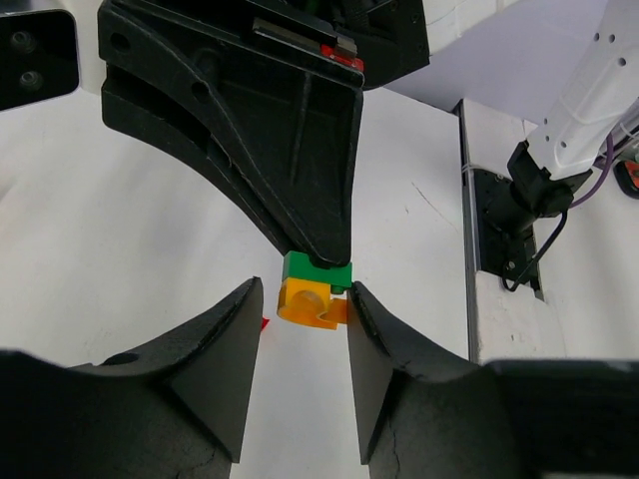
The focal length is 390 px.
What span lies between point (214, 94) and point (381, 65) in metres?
0.14

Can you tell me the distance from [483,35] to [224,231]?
1.796 ft

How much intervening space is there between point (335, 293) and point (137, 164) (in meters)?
0.41

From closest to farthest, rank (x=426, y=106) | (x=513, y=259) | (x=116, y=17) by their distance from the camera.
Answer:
(x=116, y=17) < (x=513, y=259) < (x=426, y=106)

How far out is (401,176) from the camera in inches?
23.25

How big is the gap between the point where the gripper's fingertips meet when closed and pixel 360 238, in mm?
361

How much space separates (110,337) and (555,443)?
1.301ft

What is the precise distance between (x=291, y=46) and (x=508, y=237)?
1.657ft

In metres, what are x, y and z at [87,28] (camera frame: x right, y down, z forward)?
(-0.095, -0.088, 0.159)

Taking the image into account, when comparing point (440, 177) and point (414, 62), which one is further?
point (440, 177)

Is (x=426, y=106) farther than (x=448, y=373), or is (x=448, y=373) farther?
(x=426, y=106)

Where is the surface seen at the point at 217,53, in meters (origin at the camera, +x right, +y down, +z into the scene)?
(-0.038, -0.071, 0.147)

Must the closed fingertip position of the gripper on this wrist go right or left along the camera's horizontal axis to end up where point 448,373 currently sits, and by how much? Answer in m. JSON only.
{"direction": "right", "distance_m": 0.027}

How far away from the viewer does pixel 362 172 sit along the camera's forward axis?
1.873ft

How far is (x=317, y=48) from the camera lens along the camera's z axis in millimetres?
157

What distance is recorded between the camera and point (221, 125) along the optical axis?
0.14 m

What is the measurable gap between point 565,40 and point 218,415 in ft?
2.60

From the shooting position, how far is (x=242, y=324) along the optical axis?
110 mm

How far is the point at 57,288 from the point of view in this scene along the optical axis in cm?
36.7

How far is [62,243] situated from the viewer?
0.39m

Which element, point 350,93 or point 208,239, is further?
point 208,239

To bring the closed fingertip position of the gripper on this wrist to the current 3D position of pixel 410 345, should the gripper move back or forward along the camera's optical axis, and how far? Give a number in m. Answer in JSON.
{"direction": "back", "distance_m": 0.064}

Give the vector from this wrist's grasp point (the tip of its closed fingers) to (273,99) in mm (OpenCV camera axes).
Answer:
(-13, -77, 12)

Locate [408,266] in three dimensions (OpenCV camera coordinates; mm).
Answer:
(116, 32, 503)

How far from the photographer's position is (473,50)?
671mm

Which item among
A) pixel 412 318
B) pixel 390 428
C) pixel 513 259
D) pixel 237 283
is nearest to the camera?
pixel 390 428

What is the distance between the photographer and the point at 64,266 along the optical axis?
380 millimetres
